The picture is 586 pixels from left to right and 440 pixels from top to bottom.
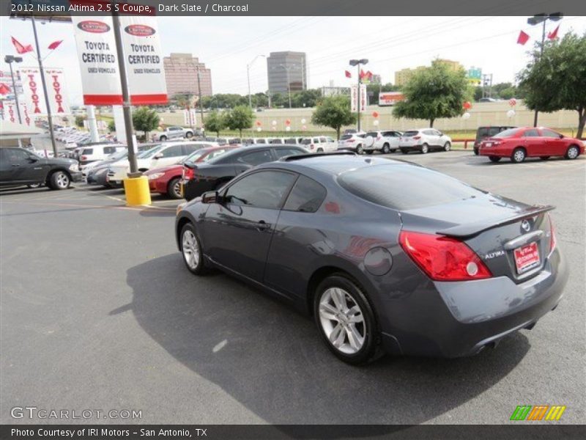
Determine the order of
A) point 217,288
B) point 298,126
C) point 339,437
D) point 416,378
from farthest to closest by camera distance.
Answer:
point 298,126
point 217,288
point 416,378
point 339,437

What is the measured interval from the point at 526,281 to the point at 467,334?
65 cm

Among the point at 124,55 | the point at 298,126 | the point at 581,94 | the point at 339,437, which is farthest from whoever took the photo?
the point at 298,126

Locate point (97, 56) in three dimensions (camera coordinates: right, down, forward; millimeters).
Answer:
(-5481, -4576, 11719)

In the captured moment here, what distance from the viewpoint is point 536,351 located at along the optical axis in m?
3.24

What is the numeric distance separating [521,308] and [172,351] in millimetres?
2709

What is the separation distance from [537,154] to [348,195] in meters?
17.5

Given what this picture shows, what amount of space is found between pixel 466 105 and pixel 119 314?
36303 mm

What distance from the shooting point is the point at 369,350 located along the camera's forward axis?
2955mm

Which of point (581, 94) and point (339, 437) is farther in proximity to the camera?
point (581, 94)

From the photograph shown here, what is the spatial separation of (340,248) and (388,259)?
0.41 metres

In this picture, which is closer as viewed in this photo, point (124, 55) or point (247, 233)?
point (247, 233)

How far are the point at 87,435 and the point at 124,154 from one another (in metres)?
17.5

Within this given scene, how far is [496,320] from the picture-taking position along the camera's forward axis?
8.56ft

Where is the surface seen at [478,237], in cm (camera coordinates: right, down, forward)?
(119, 12, 268)

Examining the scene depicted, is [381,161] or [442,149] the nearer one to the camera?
[381,161]

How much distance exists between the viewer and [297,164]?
397 cm

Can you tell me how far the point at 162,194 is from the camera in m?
13.4

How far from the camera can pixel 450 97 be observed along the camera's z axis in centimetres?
3494

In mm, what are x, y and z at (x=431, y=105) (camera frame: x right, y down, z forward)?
(11559, -9596, 34938)

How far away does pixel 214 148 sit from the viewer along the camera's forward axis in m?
12.2

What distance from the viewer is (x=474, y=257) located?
104 inches

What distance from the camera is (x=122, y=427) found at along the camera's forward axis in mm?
2699
